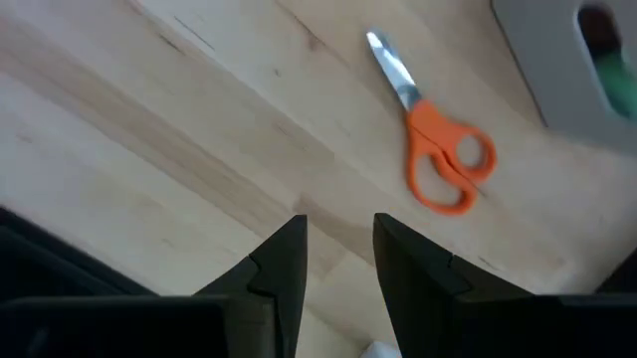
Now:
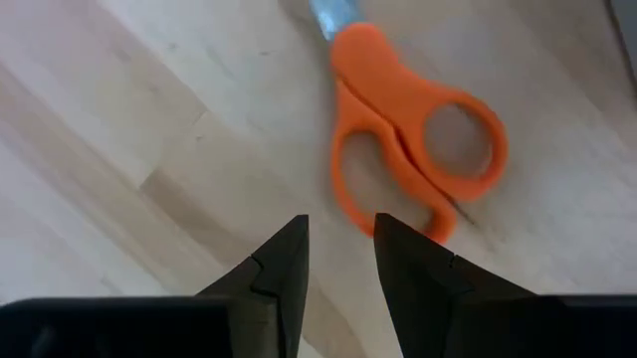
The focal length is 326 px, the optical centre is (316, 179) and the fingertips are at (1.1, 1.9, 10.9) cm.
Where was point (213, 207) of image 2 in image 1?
[338, 211]
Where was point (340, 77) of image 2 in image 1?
[415, 129]
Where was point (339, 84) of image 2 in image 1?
[415, 132]
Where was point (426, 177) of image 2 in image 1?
[458, 172]
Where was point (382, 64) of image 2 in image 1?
[436, 118]
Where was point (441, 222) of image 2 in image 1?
[469, 196]
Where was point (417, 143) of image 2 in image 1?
[453, 156]
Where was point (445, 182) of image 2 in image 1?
[467, 174]
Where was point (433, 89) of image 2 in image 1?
[460, 127]
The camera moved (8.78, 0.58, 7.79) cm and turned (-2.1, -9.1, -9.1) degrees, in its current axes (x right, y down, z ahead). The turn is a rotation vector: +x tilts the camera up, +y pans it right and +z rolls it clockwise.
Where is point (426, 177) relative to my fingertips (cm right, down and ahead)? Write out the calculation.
In image 1: (458, 172)
Lens distortion: small
Without the rotation = (458, 172) rotated by (2.1, 9.1, 9.1) degrees = (525, 188)
Disparity in x = 525 - 426 = 99 px
Pixels from centre = 525 - 316 = 209 px
Depth = (focal length * move right - pixels from centre * move ahead) / disparity = (326 * 8.78 - 209 * 7.79) / 99 = (2862.28 - 1628.11) / 99 = 1234.17 / 99 = 12.5 cm
Right of the camera = (x - centre x) * depth / focal length = (426 - 316) * 12.5 / 326 = 4.2 cm
Down from the camera = (y - centre y) * depth / focal length = (177 - 179) * 12.5 / 326 = -0.1 cm
From the fingertips = (right, down, depth) - fingertips = (4.2, -0.1, 12.5) - (1.1, 1.9, 10.9) = (3.1, -2.0, 1.6) cm
Would closing now pinch that exact spot? no
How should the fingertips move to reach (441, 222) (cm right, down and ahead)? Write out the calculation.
In image 1: (469, 196)
Lens distortion: small
Without the rotation = (469, 196) rotated by (2.1, 9.1, 9.1) degrees = (533, 216)
Disparity in x = 533 - 441 = 92 px
Pixels from centre = 533 - 316 = 217 px
Depth = (focal length * move right - pixels from centre * move ahead) / disparity = (326 * 8.78 - 217 * 7.79) / 92 = (2862.28 - 1690.43) / 92 = 1171.85 / 92 = 12.7 cm
Right of the camera = (x - centre x) * depth / focal length = (441 - 316) * 12.7 / 326 = 4.9 cm
Down from the camera = (y - centre y) * depth / focal length = (222 - 179) * 12.7 / 326 = 1.7 cm
From the fingertips = (right, down, depth) - fingertips = (4.9, 1.7, 12.7) - (1.1, 1.9, 10.9) = (3.8, -0.2, 1.8) cm
Would closing now pinch that exact spot? no
